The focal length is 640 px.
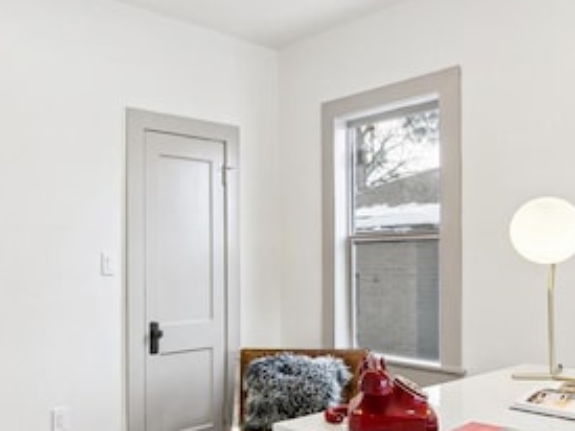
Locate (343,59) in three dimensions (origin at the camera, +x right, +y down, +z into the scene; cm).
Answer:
(33, -95, 399)

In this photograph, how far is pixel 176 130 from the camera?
3772 mm

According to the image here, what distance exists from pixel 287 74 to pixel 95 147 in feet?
5.12

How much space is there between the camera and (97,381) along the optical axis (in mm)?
3305

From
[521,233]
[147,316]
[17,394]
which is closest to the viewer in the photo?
[521,233]

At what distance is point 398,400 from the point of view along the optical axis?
61.2 inches

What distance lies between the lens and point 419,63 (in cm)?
361

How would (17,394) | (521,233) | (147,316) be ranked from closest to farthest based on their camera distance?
1. (521,233)
2. (17,394)
3. (147,316)

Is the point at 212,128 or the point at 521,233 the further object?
the point at 212,128

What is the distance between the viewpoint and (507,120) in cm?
324

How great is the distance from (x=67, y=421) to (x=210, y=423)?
0.98 m

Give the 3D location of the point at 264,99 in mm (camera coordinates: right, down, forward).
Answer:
(-173, -782, 4346)

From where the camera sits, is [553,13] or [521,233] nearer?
[521,233]

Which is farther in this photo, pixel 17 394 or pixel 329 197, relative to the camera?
pixel 329 197

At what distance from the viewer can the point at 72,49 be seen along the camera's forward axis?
3312 millimetres

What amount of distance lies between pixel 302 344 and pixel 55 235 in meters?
1.80

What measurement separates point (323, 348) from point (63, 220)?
5.87 ft

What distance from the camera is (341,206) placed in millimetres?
4113

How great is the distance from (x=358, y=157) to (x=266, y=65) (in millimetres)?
914

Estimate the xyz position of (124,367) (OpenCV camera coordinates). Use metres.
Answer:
(-0.91, 0.84, 3.43)

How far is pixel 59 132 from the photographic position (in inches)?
127

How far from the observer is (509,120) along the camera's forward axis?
323cm

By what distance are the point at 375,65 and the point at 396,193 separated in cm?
76
